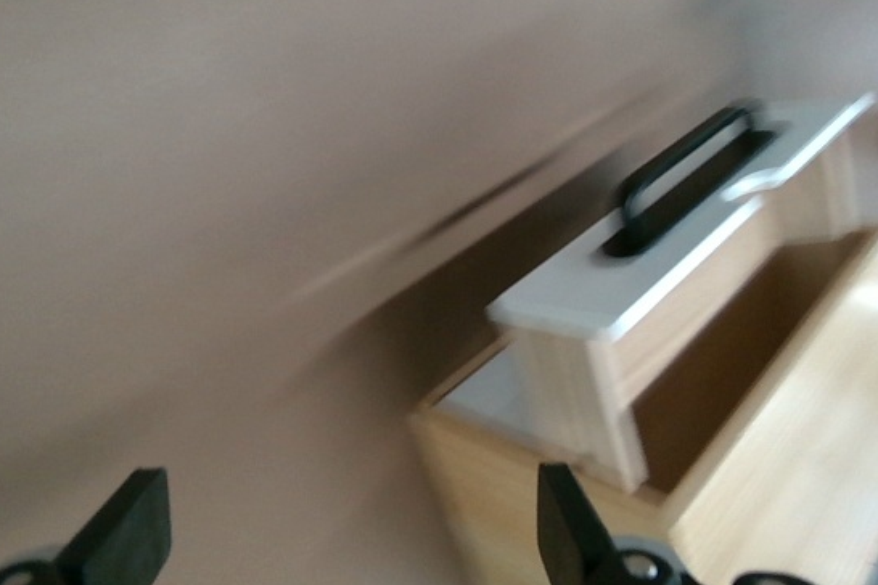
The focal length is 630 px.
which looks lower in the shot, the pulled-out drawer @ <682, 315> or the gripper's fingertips the gripper's fingertips
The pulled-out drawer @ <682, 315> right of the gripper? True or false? true
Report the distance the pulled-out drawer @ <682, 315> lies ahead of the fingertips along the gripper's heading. 26.2 cm
